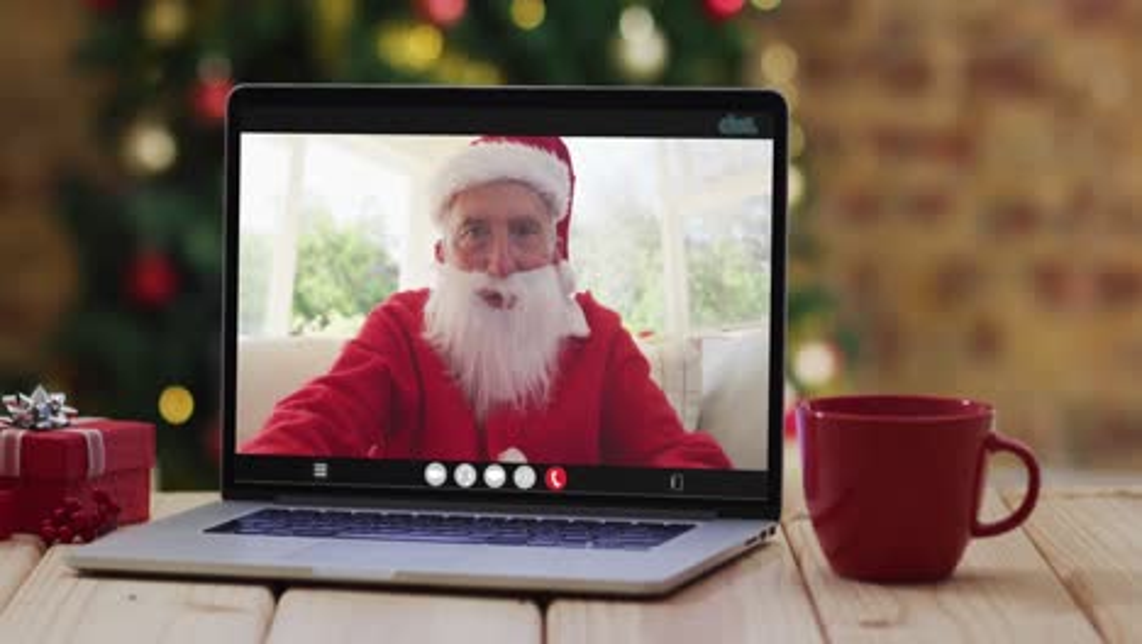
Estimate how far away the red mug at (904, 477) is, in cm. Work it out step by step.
Edges: (802, 488), (1040, 488)
Actual span: about 12.7 cm
Apparent span = 1040 - 802 = 238 px
Focal length: about 2330 px
Depth = focal length * actual span / apparent span = 2330 * 12.7 / 238 = 124.3 cm
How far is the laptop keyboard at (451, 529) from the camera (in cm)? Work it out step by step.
Edges: (228, 520), (674, 538)
Actual span: about 25.7 cm
Apparent span = sqrt((674 - 228)^2 + (538 - 520)^2) = 446 px
Depth = focal length * actual span / apparent span = 2330 * 25.7 / 446 = 134.3 cm
